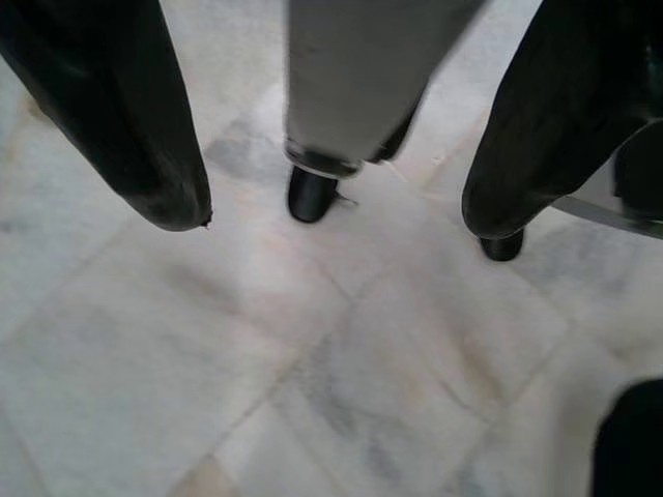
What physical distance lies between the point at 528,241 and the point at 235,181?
1.462 feet

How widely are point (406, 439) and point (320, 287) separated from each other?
0.253 metres

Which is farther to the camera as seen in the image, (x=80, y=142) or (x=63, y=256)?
(x=63, y=256)

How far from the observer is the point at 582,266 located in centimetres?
61.3

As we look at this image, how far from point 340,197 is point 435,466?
1.366 feet

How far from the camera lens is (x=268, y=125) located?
0.611 m

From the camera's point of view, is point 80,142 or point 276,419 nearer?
point 80,142

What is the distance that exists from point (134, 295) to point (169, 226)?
55.9 cm

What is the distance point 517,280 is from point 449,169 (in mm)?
194

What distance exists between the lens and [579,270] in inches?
24.11

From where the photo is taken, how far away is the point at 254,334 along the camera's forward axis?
59.8 cm

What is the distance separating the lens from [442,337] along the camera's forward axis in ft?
1.978

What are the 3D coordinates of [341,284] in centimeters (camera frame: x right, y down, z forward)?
(1.5, 3.9, 60.4)

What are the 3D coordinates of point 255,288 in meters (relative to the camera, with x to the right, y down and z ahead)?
(-0.110, 0.045, 0.601)

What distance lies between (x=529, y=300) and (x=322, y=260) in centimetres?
31.4

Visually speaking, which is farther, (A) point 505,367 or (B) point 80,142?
(A) point 505,367

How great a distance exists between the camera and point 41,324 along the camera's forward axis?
0.595m

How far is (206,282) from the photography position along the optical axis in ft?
1.971

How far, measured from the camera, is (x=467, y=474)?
59.4 centimetres

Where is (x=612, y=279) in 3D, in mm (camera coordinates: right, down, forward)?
(424, 32, 613)

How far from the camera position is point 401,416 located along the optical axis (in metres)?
0.596
